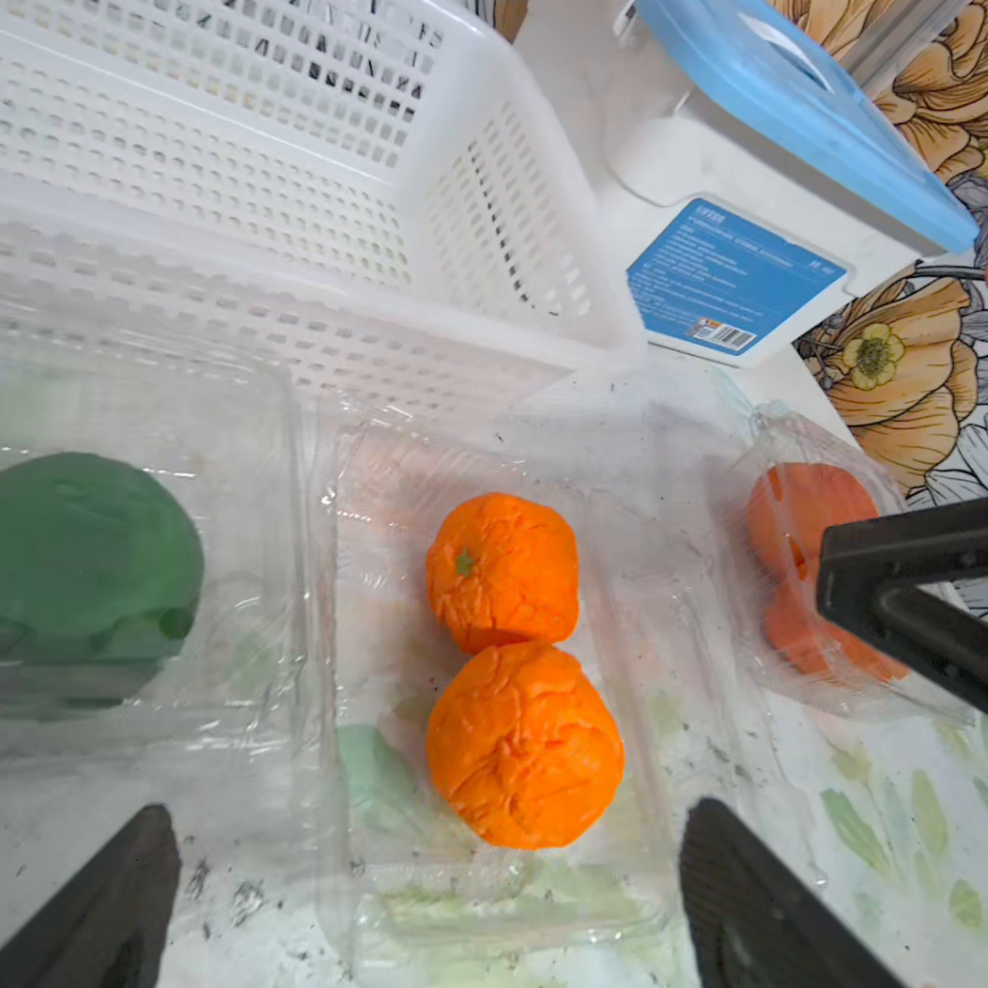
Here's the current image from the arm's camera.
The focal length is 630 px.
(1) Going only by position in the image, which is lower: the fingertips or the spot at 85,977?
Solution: The spot at 85,977
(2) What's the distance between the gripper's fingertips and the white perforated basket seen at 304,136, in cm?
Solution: About 39.9 cm
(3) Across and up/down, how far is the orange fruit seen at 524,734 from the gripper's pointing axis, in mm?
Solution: 28 mm right, 75 mm down
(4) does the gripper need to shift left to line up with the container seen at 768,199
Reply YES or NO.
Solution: NO
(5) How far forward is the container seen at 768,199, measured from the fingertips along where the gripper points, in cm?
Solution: About 36.3 cm
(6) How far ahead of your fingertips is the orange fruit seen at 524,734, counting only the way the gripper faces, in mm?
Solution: About 89 mm
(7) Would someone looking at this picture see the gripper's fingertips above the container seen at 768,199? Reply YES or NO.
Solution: NO
